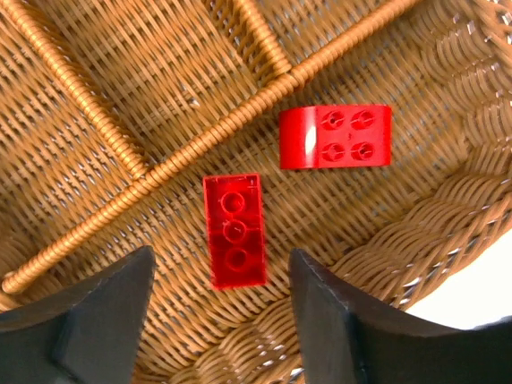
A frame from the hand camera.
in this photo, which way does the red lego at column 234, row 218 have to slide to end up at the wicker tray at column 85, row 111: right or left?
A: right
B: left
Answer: B
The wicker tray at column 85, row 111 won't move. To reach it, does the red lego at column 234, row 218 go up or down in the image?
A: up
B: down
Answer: A
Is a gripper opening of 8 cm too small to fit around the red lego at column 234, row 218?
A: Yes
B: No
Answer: B
